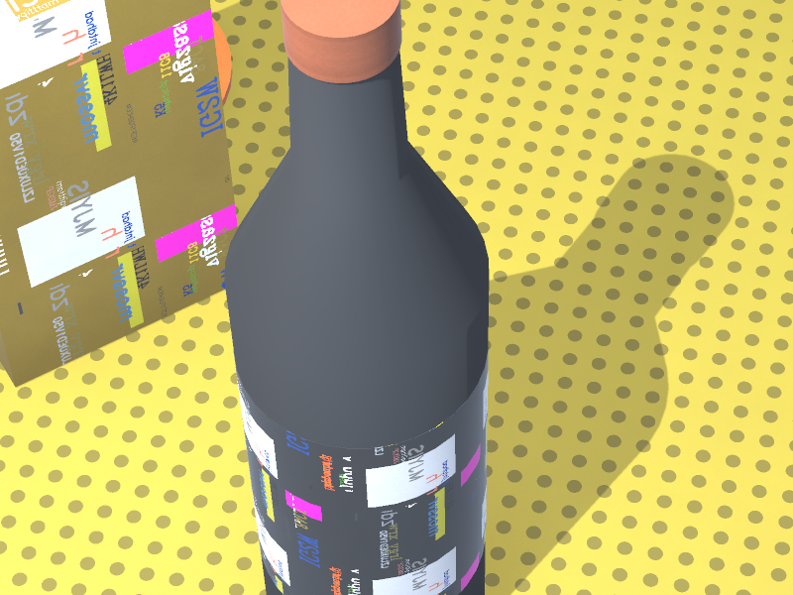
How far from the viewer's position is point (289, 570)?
78.5 centimetres

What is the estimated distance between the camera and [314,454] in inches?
28.13

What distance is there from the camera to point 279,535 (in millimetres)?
772

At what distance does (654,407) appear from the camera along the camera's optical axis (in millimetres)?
893

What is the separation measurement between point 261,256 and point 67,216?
18.8cm

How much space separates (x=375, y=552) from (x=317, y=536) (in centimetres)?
1.9

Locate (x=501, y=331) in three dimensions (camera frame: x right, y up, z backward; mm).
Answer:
(39, -13, -914)

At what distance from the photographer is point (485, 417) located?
749mm

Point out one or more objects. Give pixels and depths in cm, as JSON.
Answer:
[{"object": "bottle", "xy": [360, 332], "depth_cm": 67.1}]

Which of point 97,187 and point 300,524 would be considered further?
point 97,187

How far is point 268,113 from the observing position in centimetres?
97.9

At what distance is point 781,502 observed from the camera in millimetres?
868

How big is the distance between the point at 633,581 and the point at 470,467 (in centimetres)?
12.6

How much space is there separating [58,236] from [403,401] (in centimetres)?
20.6

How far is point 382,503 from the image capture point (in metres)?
0.733

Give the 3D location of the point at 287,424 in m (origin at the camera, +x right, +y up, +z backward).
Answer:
(-0.031, -0.037, -0.709)

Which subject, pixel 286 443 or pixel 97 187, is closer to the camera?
pixel 286 443

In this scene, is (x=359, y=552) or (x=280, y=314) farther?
(x=359, y=552)
